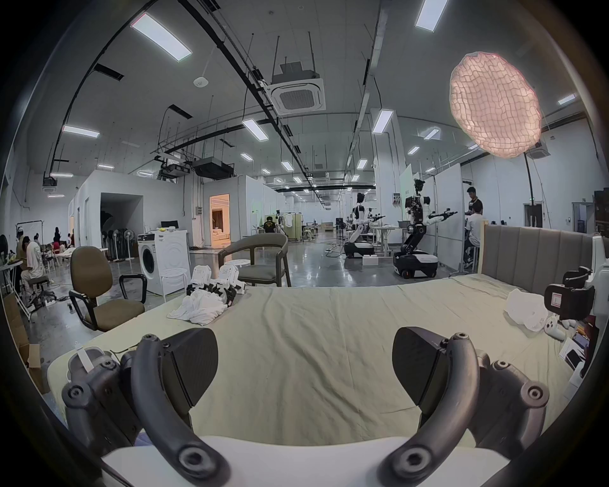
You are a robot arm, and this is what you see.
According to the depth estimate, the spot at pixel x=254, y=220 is 24.1 ft from the camera.
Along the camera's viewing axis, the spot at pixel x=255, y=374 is 1.2 ft out.
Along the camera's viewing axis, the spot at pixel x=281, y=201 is 26.3 ft out.
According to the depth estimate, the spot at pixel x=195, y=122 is 15.6 ft from the camera.
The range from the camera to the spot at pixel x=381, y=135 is 17.7 ft.
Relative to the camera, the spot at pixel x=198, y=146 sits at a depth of 19.7 ft.
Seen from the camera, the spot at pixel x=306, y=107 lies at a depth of 9.8 ft.
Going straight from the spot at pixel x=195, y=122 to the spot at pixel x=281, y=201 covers 16.5 ft.
